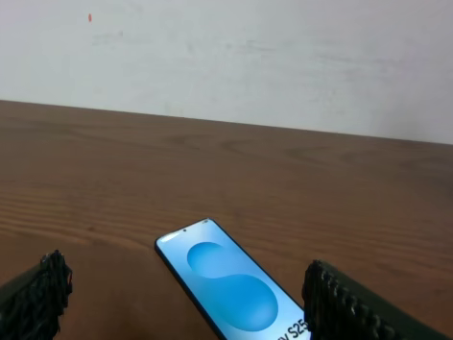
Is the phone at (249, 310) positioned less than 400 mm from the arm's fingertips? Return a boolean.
true
